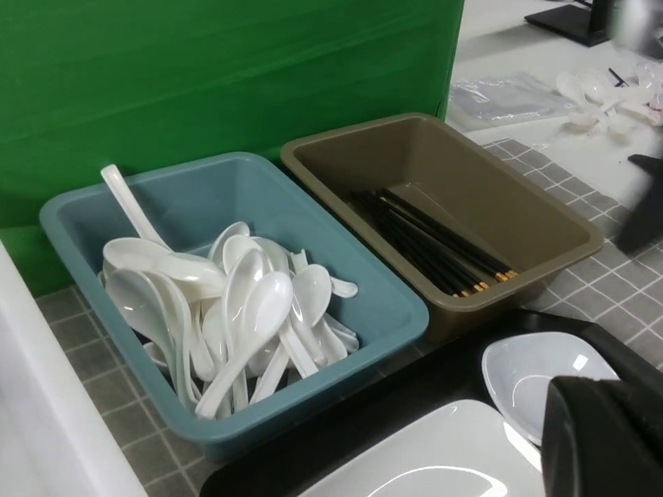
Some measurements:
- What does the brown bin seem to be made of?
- The brown bin seems to be made of plastic.
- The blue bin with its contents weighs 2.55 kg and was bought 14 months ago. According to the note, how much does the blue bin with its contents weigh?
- 2.55 kg
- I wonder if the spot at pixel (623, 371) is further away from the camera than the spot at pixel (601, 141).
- No.
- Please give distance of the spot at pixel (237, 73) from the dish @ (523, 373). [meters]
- Roughly 0.395 m.
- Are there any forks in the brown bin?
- No, no forks there.
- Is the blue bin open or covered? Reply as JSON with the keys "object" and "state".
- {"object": "blue bin", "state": "open"}
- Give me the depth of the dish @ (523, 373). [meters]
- Roughly 0.563 m.
